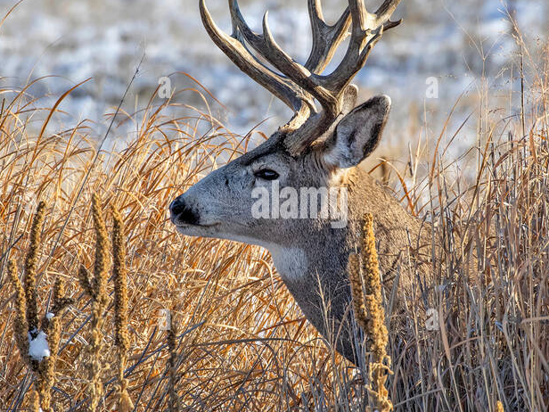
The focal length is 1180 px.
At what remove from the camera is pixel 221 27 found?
1259cm

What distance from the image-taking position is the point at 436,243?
3.92 m

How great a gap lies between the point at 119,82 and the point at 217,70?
1.35 m

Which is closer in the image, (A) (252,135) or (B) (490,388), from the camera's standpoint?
(B) (490,388)

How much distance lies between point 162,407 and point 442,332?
45.4 inches

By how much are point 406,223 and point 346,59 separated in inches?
26.6

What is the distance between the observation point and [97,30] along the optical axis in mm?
14214

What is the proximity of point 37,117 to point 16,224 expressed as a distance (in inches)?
197

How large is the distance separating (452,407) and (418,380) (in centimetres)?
14

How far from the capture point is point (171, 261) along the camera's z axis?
4.75 m

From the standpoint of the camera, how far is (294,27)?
44.6ft

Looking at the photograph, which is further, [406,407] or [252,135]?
[252,135]

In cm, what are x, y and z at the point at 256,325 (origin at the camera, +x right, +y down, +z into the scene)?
(-8, 51, 496)

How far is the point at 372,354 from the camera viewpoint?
2654 mm

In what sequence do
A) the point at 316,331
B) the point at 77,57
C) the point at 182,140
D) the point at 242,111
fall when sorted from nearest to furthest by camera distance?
the point at 316,331, the point at 182,140, the point at 242,111, the point at 77,57

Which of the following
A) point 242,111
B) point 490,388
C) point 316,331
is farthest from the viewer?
point 242,111

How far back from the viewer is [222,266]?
4.85 metres

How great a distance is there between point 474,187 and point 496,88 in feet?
1.66

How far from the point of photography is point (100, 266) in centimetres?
255

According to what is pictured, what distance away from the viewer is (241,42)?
512 cm

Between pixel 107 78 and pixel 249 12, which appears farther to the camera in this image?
pixel 249 12

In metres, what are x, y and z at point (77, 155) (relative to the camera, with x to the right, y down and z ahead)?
(-0.97, -0.25, 5.82)

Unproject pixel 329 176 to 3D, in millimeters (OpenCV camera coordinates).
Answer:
(208, -113, 4464)
